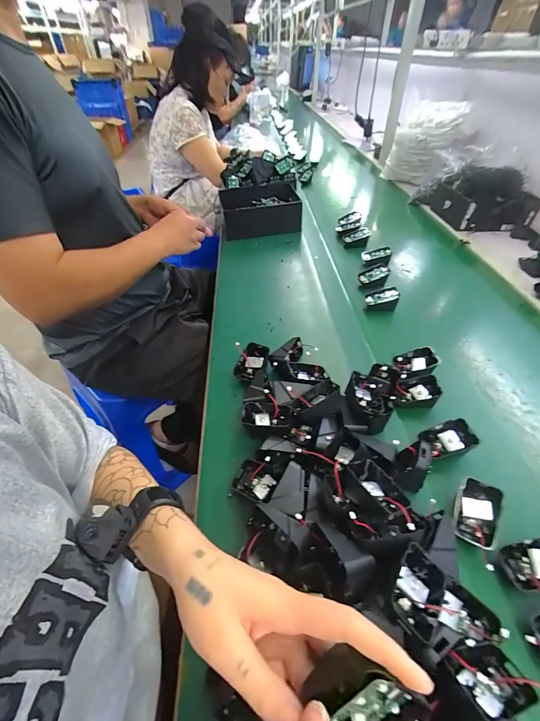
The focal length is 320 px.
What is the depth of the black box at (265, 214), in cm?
98.8
